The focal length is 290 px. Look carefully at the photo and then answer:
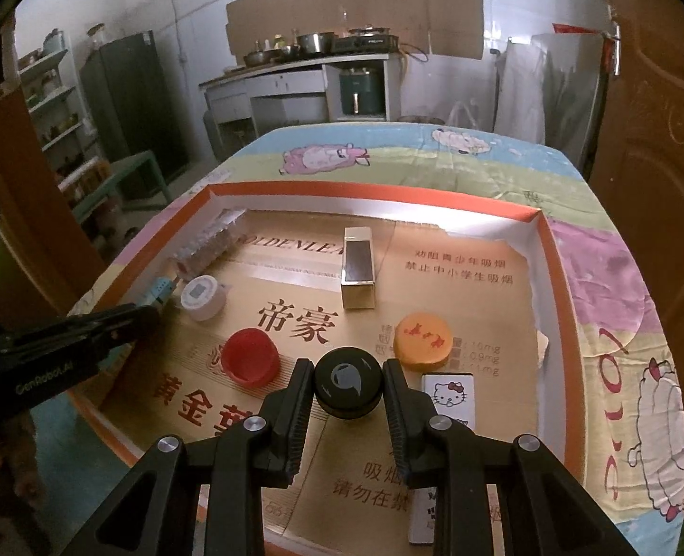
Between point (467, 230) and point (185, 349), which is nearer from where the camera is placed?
point (185, 349)

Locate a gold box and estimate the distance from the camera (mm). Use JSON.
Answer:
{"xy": [357, 268], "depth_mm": 163}

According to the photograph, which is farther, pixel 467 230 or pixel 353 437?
pixel 467 230

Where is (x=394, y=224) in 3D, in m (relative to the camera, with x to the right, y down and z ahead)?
(0.041, -0.042, 0.224)

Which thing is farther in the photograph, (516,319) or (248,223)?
(248,223)

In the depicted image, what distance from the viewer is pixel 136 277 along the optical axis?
0.648ft

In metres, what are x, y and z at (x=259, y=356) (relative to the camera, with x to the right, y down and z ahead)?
(-0.042, 0.039, 0.140)

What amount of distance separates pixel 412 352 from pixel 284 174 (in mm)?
277

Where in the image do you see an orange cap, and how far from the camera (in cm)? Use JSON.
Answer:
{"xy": [423, 338], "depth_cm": 13.4}

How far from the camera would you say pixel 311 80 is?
4.288 ft

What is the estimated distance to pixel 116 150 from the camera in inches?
65.50

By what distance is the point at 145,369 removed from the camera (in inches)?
6.11

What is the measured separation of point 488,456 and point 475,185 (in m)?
0.273

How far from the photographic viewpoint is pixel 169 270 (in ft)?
0.707

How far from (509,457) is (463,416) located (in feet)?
0.161

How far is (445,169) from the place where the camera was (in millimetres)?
298

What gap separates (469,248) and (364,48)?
142.7cm

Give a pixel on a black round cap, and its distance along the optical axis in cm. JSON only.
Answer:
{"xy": [348, 383], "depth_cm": 11.1}

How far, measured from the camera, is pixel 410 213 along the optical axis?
0.708ft

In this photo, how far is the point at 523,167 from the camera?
12.03 inches

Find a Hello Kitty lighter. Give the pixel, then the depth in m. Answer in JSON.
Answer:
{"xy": [445, 394], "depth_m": 0.115}
